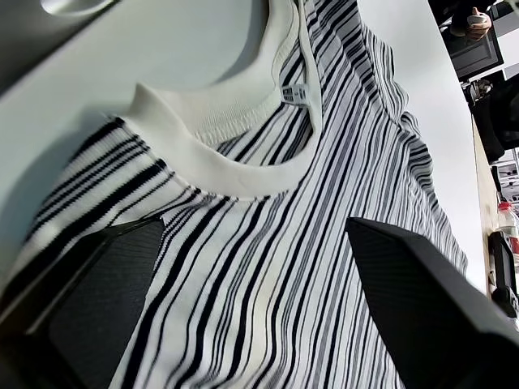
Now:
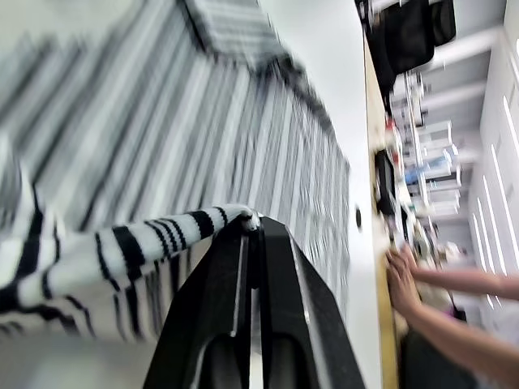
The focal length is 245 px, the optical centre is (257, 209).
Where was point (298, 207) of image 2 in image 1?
hidden
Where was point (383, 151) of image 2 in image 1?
[499, 234]
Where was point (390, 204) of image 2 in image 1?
[510, 302]
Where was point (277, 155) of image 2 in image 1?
hidden
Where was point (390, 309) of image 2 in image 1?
out of view
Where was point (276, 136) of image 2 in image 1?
hidden
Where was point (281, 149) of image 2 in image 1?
hidden
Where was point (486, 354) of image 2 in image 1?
out of view
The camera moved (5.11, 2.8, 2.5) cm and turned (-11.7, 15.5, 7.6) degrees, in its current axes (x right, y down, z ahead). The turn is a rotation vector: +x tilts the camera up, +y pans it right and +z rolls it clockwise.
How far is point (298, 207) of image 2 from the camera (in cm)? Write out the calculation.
In image 1: hidden, so can't triangulate
Depth by eye ≈ 25.9 cm
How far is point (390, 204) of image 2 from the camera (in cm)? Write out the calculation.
In image 1: (510, 302)
Lens distortion: small
With the camera's turn undone = (510, 302) rotated by (11.7, -15.5, -7.6) degrees = (399, 214)
Disparity in y = 214 - 204 = 10 px
Pixels from centre = 214 - 209 = 5 px
Depth = (focal length × move down - pixels from centre × move ahead) / disparity = (245 × 2.8 - 5 × 2.5) / 10 = (686 - 12.5) / 10 = 673.5 / 10 = 67.3 cm
